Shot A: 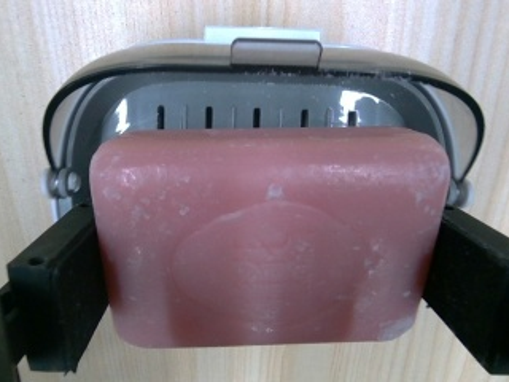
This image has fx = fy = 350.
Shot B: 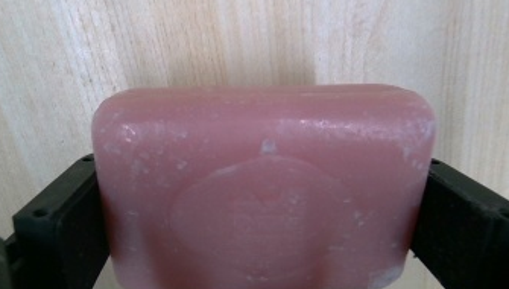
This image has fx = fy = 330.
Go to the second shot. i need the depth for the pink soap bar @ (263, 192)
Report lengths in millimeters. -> 66
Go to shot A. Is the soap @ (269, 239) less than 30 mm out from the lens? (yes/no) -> No
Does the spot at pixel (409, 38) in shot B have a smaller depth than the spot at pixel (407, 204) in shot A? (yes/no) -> No
